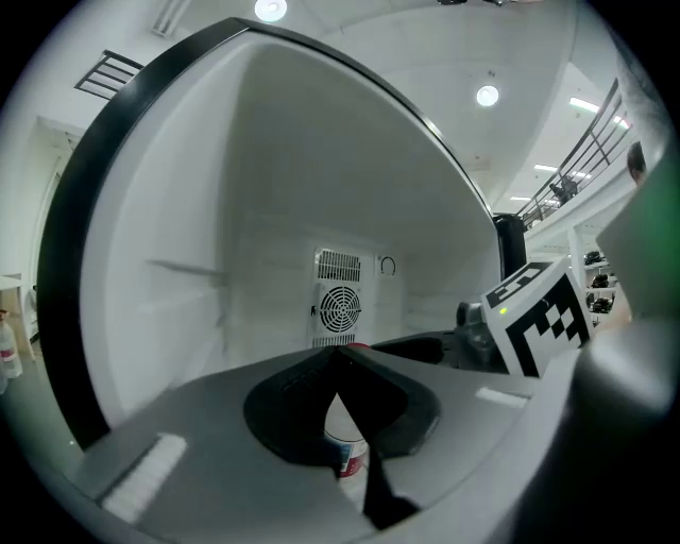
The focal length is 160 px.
From where the camera stands, is point (x=432, y=327) or point (x=290, y=233) closer?
1. point (x=290, y=233)
2. point (x=432, y=327)

1.

From where the camera stands, is point (x=323, y=235) or point (x=378, y=322) closer?
1. point (x=378, y=322)
2. point (x=323, y=235)

2.

Say the depth of point (x=340, y=255).
1. 19.1 cm
2. 29.0 cm
3. 12.5 cm
4. 8.2 cm

2.

i need the depth for point (x=371, y=294)
1. 66.6 cm
2. 31.9 cm

2.

What depth does the camera see point (x=453, y=270) at?
1. 27.0 cm
2. 13.6 cm

1.

Could you work out the distance between point (x=432, y=327) and point (x=371, y=294)?
1. 53.6 cm
2. 14.8 cm
3. 28.2 cm

2.

